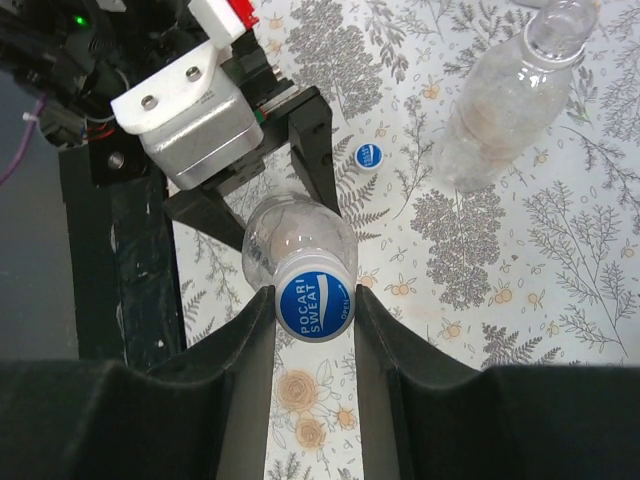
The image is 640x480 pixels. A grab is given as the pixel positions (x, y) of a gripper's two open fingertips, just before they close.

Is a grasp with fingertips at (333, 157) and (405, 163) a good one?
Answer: Yes

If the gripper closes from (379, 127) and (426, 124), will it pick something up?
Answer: No

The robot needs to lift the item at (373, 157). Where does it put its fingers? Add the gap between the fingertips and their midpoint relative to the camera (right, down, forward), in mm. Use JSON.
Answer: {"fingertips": [[345, 163], [392, 159]], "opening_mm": 48, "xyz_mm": [50, -85, 404]}

